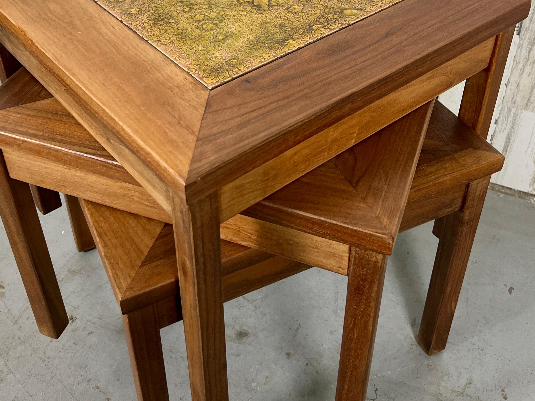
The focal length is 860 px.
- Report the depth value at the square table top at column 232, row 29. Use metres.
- 1.040 meters.
